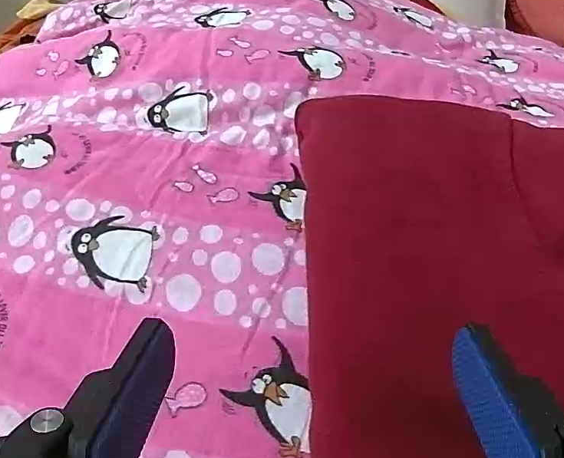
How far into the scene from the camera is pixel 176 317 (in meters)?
0.232

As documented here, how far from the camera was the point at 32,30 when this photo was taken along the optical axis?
0.639 m

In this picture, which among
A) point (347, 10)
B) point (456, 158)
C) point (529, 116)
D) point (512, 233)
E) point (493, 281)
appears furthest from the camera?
point (347, 10)

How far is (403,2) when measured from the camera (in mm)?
543

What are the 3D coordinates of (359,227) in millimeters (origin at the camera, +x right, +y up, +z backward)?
(32, 1, -195)

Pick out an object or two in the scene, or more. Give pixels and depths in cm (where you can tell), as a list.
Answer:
- dark red garment [450,321]
- pink penguin quilt [71,188]: 27.9 cm

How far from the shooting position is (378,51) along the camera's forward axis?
0.382 m

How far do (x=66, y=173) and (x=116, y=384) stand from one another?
237 mm

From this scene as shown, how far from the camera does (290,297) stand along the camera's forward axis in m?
0.246

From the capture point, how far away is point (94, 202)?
0.275m

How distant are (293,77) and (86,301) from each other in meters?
0.218

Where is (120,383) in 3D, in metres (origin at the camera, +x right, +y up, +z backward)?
(-0.033, -0.031, -0.087)

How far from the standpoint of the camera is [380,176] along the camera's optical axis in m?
0.220

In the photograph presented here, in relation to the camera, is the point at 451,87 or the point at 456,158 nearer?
the point at 456,158

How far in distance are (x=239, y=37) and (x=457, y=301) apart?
292 millimetres

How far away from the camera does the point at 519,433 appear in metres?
0.073

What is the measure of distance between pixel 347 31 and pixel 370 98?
0.596ft

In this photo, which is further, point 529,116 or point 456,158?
point 529,116
